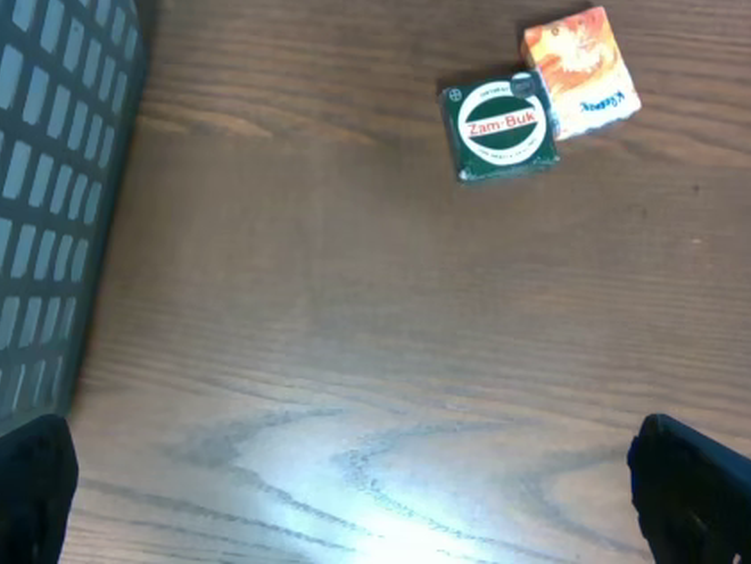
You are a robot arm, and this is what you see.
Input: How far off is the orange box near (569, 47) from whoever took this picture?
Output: Approx. 37.4 cm.
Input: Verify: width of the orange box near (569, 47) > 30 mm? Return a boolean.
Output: True
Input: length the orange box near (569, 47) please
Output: Approx. 7.4 cm.
